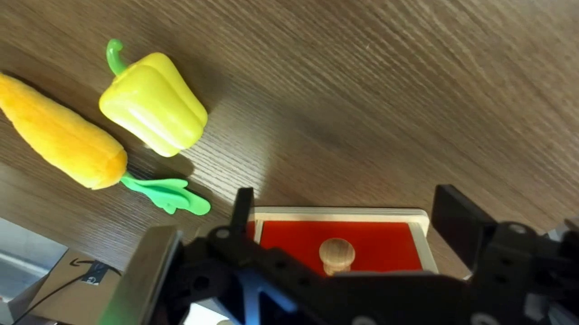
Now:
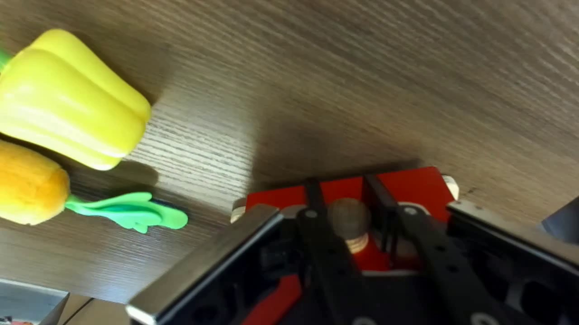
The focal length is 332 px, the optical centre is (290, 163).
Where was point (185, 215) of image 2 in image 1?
[208, 205]
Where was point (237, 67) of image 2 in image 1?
[278, 99]
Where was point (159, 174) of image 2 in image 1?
[196, 168]
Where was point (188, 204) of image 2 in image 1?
[212, 197]
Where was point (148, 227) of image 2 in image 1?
[176, 209]
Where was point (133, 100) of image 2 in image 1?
[198, 110]
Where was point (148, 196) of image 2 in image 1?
[185, 183]
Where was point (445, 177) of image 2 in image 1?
[420, 210]
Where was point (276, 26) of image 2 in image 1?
[312, 77]
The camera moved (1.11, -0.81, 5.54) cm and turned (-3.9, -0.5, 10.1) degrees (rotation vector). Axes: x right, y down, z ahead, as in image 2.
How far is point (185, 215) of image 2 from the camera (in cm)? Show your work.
Match in image 1: (208, 205)
Lens distortion: small
Corrected for the turn = (208, 205) rotated by (3.9, 0.5, -10.1) degrees = (218, 196)
Shift in x = 218 − 185 = 33 px
Pixels from centre = 218 − 290 = -72 px
Depth = (focal length × move right − pixels from centre × move ahead) ÷ shift = (332 × 1.11 − (-72) × 5.54) ÷ 33 = (368.52 − (-398.88)) ÷ 33 = 767.4 ÷ 33 = 23.3 cm
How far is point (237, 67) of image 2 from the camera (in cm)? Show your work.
Match in image 1: (278, 99)
Lens distortion: small
Corrected for the turn = (278, 99) rotated by (3.9, 0.5, -10.1) degrees = (268, 78)
Shift in x = 268 − 237 = 31 px
Pixels from centre = 268 − 290 = -22 px
Depth = (focal length × move right − pixels from centre × move ahead) ÷ shift = (332 × 1.11 − (-22) × 5.54) ÷ 31 = (368.52 − (-121.88)) ÷ 31 = 490.4 ÷ 31 = 15.8 cm
